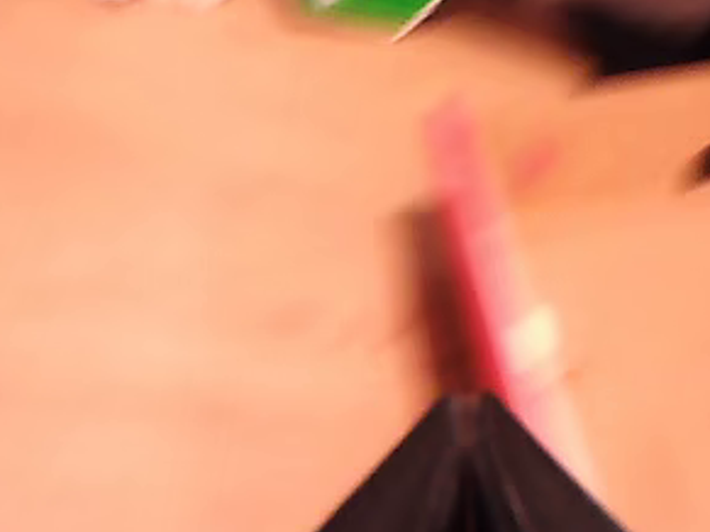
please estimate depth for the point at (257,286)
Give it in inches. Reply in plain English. The camera is 14.7 inches from the point at (257,286).
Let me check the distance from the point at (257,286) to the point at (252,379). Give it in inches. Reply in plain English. That's roughly 1.7 inches.
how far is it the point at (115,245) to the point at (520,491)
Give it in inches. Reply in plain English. Around 11.0 inches, point to point.
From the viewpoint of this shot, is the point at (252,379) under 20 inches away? yes
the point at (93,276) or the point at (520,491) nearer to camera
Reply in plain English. The point at (520,491) is nearer.
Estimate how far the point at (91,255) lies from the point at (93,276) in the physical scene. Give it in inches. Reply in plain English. Close to 0.4 inches.
